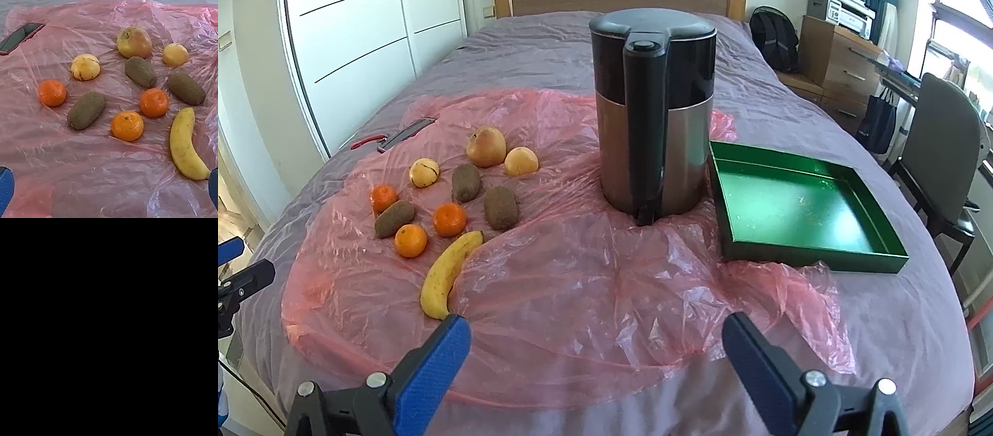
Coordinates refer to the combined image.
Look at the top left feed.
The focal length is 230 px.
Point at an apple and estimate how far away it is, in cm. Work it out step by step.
Position in the image: (134, 42)
Opposite edges: (116, 42), (152, 42)
Apparent size = 152 − 116 = 36 px
Actual size ≈ 7.3 cm
Depth = focal length × actual size / apparent size = 230 × 7.3 / 36 = 46.6 cm
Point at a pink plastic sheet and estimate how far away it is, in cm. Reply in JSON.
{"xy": [94, 186], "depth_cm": 26.2}
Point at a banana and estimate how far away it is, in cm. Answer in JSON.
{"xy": [185, 145], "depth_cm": 29.0}
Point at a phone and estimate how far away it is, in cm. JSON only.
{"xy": [17, 33], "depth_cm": 59.7}
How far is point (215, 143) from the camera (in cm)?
29.3
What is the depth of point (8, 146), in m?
0.312
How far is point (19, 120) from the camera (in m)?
0.347
